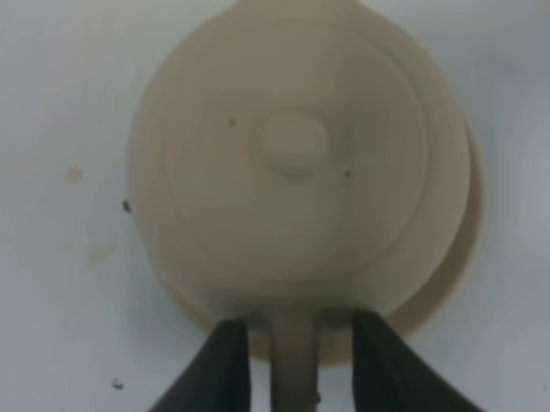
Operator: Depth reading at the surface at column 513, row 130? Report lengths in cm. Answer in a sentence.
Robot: Judging by eye, the surface at column 513, row 130 is 17.6 cm from the camera.
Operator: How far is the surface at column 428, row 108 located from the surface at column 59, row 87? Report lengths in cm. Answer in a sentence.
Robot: Taking depth into account, the surface at column 428, row 108 and the surface at column 59, row 87 are 13.1 cm apart.
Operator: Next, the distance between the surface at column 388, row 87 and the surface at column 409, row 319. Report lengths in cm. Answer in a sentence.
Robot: The real-world distance between the surface at column 388, row 87 and the surface at column 409, row 319 is approximately 7.3 cm.
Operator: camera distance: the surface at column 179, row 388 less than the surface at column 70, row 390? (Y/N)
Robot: Y
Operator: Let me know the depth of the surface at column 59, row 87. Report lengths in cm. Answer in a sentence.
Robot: The scene depth at the surface at column 59, row 87 is 19.1 cm.
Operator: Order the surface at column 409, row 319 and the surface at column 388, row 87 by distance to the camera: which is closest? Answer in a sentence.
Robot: In this photo, of the surface at column 409, row 319 and the surface at column 388, row 87, the one closer to the camera is the surface at column 388, row 87.
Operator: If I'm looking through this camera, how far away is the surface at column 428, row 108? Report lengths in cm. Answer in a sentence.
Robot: From where the picture was taken, the surface at column 428, row 108 is about 13.8 cm away.
